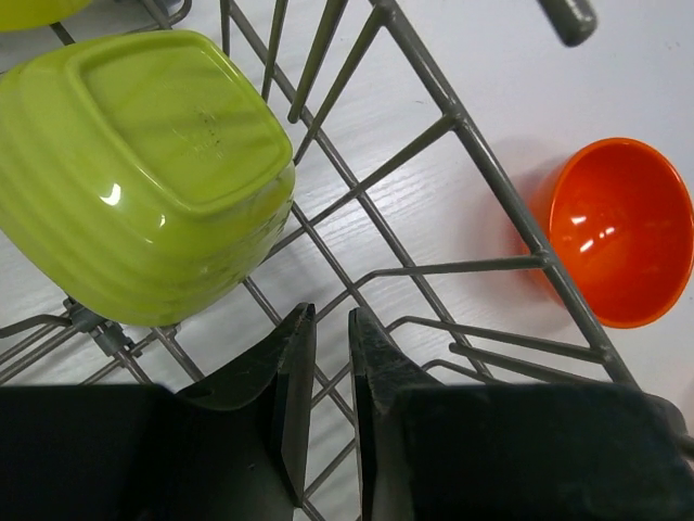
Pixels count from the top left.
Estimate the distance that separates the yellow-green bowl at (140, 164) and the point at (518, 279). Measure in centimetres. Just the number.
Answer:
25
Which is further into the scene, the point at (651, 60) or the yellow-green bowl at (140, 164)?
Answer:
point at (651, 60)
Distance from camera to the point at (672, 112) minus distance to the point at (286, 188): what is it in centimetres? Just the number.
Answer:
18
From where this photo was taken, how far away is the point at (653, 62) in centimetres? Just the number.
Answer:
33
